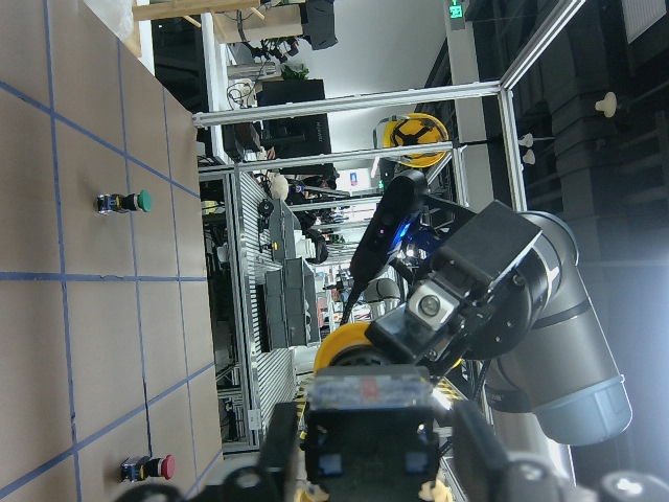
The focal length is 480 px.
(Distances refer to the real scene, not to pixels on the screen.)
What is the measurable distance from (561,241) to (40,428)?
0.635 meters

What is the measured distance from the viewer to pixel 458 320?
21.5cm

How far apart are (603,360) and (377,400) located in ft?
1.081

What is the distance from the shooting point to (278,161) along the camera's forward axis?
2.088 meters

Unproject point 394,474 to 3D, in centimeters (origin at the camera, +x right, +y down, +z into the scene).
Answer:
(1.4, 5.4, 11.9)

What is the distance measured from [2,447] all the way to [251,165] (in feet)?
5.376

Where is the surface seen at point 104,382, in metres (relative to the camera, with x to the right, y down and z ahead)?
(-0.371, 0.206, 0.771)

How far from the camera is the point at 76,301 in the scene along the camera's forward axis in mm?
716

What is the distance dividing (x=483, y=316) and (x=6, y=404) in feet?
1.848

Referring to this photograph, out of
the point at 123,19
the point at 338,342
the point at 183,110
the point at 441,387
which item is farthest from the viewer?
the point at 183,110

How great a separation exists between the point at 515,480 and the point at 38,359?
667 mm

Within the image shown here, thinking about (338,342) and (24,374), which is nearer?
(338,342)

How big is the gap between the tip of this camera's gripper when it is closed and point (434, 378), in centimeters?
7.9

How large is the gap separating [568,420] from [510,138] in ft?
3.864

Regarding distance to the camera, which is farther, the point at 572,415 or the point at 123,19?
the point at 123,19

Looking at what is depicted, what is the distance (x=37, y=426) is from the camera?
0.600 meters

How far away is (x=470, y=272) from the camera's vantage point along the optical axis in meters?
0.206

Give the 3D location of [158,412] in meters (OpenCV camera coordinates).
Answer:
(-0.357, 0.318, 0.966)

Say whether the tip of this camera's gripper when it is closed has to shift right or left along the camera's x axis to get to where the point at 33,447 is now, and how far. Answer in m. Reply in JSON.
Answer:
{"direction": "left", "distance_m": 0.383}

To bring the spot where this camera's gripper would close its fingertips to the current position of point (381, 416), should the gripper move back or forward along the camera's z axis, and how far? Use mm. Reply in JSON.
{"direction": "back", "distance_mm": 33}

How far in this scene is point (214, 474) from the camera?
1241mm

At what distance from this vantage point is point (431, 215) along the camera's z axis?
328mm

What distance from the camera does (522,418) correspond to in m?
0.484

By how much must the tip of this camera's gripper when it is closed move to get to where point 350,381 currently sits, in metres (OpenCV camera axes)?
(-0.009, -0.020, -0.020)

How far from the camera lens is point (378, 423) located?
0.126 meters

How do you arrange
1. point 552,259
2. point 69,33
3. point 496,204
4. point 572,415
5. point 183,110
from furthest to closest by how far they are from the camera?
1. point 183,110
2. point 69,33
3. point 572,415
4. point 552,259
5. point 496,204

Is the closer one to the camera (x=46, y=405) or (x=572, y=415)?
(x=572, y=415)
